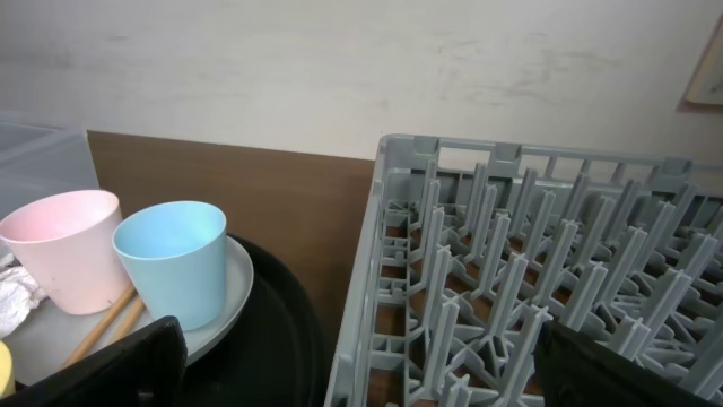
* **end effector tip to the white tissue at <24, 294> distance (inches):** 13
* **end effector tip to the round black tray at <262, 369> distance (inches):** 8
